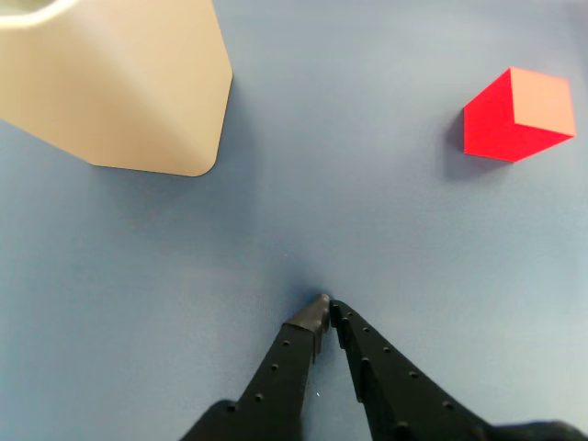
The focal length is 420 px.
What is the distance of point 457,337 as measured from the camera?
135mm

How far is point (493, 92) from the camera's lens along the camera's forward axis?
0.124 m

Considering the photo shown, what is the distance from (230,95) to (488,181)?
107 millimetres

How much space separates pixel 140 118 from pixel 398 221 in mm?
94

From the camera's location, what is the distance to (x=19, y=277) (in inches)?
6.36

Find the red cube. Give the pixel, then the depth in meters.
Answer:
[518, 116], 0.109 meters

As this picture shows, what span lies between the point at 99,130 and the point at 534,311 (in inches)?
6.44

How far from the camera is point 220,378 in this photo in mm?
143

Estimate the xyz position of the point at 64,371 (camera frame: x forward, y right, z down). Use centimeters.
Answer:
(15.0, -9.6, 7.1)

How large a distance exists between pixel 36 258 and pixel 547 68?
24.8cm

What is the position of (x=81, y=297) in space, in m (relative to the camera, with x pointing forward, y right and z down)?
(0.155, -0.085, 0.037)

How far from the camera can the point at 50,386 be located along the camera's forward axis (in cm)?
15.0

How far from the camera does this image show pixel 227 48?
0.552ft

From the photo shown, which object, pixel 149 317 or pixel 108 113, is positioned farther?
pixel 149 317

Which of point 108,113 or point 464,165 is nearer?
point 108,113

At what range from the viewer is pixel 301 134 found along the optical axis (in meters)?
0.157

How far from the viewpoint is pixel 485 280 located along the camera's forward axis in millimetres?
138
